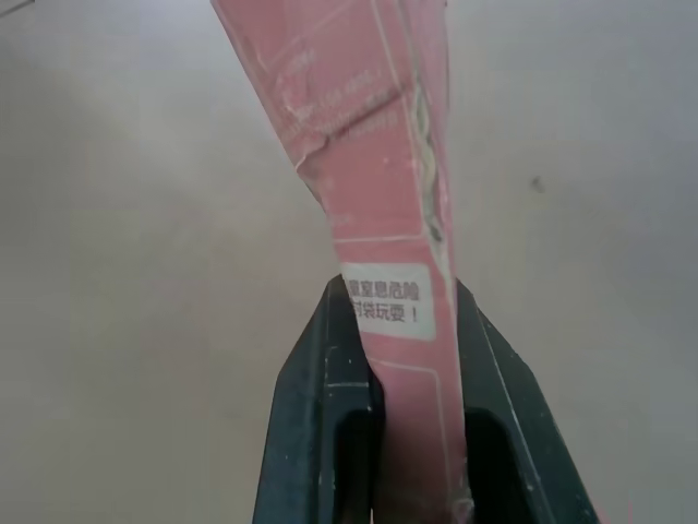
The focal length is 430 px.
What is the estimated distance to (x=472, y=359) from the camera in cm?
6.6

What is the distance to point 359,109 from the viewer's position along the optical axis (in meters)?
0.058

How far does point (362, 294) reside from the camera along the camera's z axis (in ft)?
0.198

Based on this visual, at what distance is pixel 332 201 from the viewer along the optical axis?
0.204ft

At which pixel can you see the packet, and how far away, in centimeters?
(371, 153), 5.9 centimeters

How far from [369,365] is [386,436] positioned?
0.010 m

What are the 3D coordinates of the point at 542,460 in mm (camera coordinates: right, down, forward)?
(24, 25, 54)

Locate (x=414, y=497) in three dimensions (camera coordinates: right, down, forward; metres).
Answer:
(0.009, 0.033, 0.060)

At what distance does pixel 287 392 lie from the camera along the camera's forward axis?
0.063m

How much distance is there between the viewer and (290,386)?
0.064 m

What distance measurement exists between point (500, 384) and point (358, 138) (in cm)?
4.1

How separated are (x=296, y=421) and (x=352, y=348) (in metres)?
0.014

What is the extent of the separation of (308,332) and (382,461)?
2.4cm

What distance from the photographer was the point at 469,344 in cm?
6.9

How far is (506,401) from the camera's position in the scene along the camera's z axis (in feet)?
0.198
